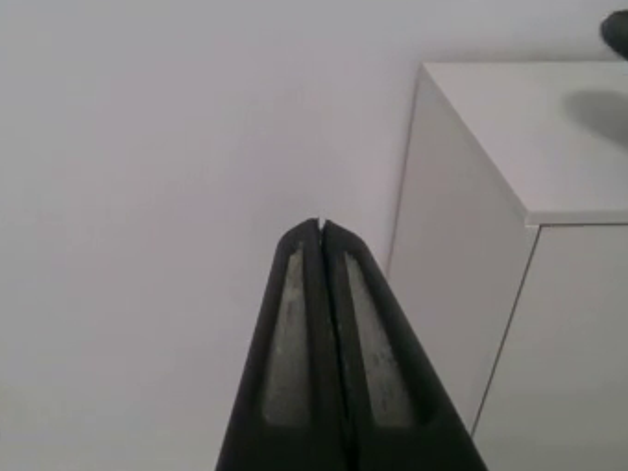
Q: What's the distance from my viewpoint to point <139, 133>? (in centimetres) Format: JSON
A: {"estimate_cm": 58.0}
Q: camera to point <606, 196> longer than camera to point <2, 189>? Format: JSON
A: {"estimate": false}
Q: Point <447, 119> is how far from the camera? (in centimetres) Format: JSON
A: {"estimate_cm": 49.2}
Q: Range to point <241, 246>? (in centimetres) Format: JSON
A: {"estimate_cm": 66.8}
